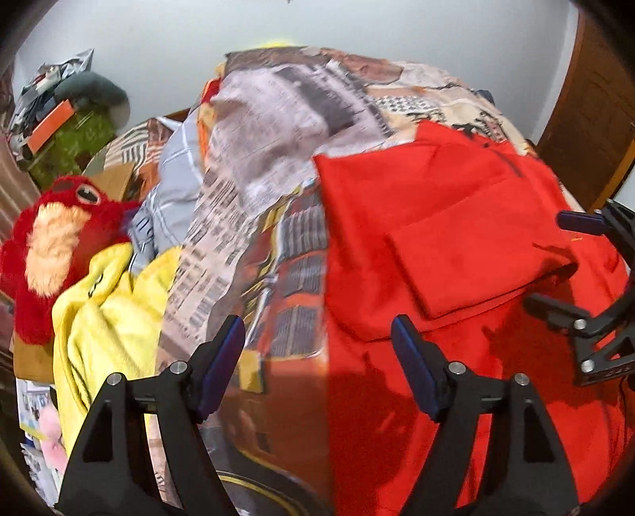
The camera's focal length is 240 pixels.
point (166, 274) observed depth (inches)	9.2
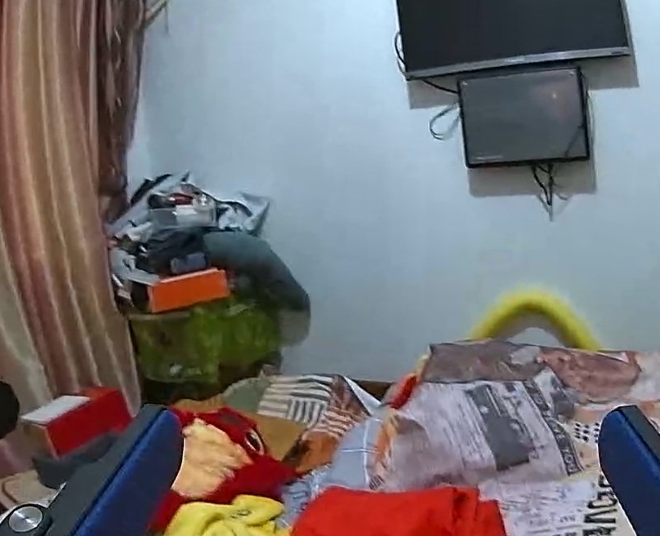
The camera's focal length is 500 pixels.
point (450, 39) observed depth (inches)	55.3
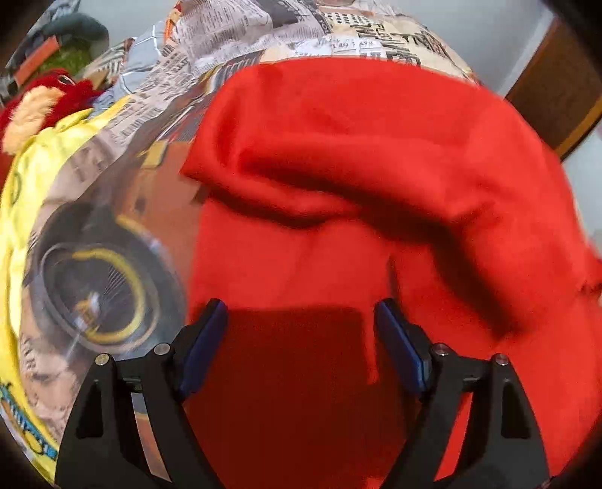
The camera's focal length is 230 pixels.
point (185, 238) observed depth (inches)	4.8
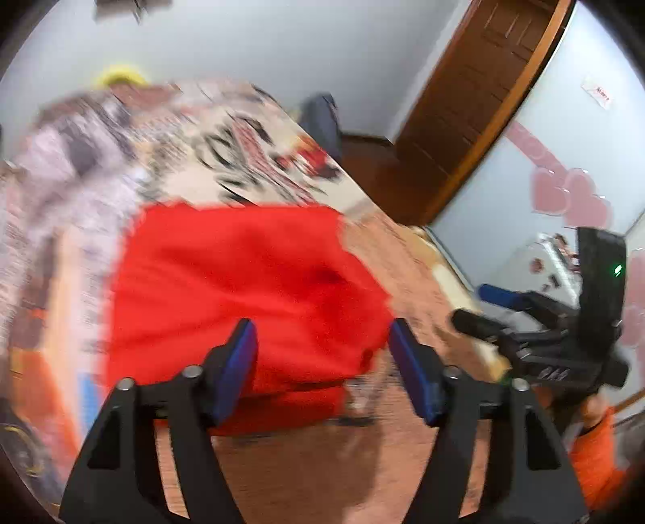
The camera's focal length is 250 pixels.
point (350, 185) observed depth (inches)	19.9
